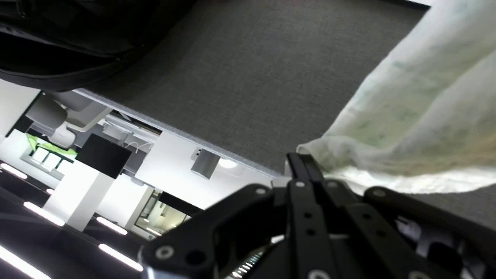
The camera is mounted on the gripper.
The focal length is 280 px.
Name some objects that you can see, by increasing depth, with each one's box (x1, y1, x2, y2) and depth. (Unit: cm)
black backpack: [0, 0, 196, 91], 38.9 cm
gray cylindrical lamp: [191, 149, 220, 179], 72.6 cm

